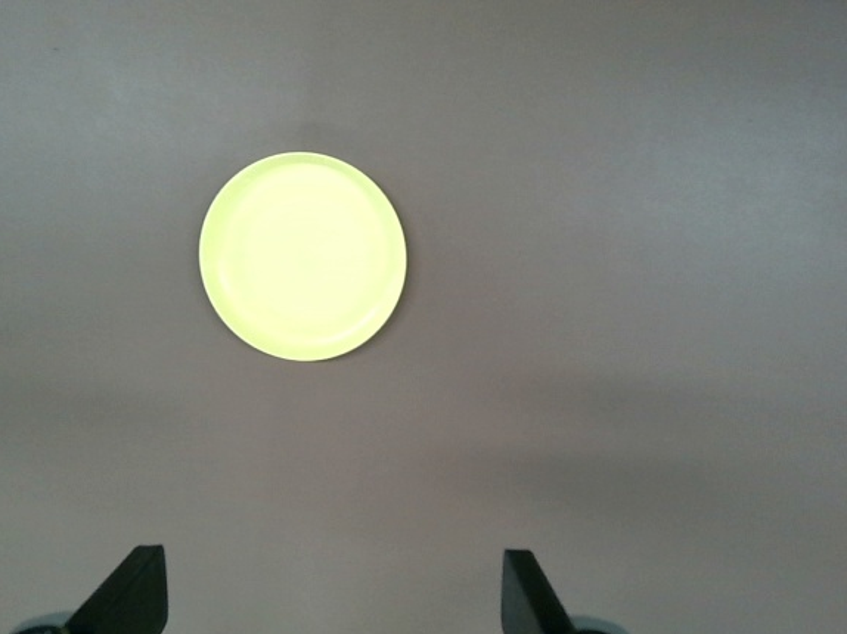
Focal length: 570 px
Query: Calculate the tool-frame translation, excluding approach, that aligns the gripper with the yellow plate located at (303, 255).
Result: left by 55 mm, then up by 109 mm
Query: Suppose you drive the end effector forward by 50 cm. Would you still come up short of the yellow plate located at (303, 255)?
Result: no
